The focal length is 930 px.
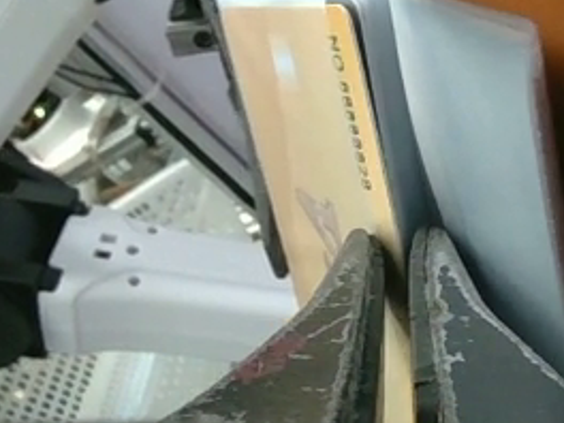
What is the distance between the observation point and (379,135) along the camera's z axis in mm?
135

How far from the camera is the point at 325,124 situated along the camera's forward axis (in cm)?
14.9

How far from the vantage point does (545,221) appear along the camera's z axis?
4.20 inches

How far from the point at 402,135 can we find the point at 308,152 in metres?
0.03

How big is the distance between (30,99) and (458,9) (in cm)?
31.5

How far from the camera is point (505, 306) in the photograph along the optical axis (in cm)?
12.5

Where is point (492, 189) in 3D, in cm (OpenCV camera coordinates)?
(2.7, -0.3, 11.7)

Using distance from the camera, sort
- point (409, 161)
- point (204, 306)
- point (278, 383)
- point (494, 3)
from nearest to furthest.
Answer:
point (278, 383), point (494, 3), point (409, 161), point (204, 306)

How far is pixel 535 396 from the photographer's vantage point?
0.08 metres

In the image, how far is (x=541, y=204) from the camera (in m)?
0.11

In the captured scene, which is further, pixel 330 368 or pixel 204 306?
pixel 204 306

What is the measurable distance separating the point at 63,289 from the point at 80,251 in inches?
0.78

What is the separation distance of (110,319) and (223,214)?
39.6 cm

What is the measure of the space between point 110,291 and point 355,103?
34.5cm

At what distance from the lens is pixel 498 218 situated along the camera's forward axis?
11.8 centimetres

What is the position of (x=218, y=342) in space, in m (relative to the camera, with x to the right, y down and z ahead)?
(-0.029, 0.064, 0.480)

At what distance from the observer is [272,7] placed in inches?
5.77

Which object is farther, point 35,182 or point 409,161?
point 35,182

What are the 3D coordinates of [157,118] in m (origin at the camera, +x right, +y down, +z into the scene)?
(-0.102, -0.080, 0.804)

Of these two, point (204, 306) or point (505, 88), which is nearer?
point (505, 88)

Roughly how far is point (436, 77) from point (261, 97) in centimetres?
4.9

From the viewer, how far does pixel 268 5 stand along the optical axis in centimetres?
14.7

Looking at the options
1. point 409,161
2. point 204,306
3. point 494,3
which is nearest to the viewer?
point 494,3
